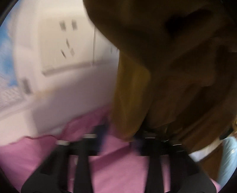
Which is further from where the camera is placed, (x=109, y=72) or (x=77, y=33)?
(x=109, y=72)

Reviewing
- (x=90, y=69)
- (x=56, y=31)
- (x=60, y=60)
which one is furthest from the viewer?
(x=90, y=69)

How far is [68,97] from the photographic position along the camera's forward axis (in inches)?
7.83

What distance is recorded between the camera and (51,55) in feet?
0.421

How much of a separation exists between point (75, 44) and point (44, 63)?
0.074 metres

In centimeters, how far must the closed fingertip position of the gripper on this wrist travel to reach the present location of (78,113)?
14.4

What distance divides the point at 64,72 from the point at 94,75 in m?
0.084

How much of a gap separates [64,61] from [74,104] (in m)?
0.111

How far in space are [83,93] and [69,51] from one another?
113mm

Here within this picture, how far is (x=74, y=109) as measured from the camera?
0.215 meters

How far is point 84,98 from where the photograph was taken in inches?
9.19

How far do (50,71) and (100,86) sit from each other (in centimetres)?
14.7

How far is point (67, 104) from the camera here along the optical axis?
0.657ft

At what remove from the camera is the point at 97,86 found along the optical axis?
0.820ft

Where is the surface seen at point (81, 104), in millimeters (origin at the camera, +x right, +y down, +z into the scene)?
(-99, 22, 230)

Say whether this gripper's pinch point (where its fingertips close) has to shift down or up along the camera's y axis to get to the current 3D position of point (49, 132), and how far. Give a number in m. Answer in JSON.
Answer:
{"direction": "down", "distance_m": 0.060}

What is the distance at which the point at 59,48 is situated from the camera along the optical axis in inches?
5.23

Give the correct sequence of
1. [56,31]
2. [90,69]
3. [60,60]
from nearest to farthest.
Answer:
[56,31] → [60,60] → [90,69]

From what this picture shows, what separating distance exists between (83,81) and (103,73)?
61 mm

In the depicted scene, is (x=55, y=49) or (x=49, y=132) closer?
(x=55, y=49)

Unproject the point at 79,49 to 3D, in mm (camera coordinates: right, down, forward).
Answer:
(-84, -99, 164)

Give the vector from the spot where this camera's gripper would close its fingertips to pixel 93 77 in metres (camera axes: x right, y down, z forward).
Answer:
(-0.065, -0.083, 0.098)

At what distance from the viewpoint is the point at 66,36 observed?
0.420 feet

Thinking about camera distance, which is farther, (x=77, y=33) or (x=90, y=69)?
(x=90, y=69)

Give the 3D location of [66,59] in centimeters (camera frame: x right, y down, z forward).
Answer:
(-10.7, -7.6, 15.6)

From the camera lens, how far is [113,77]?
27.2 cm
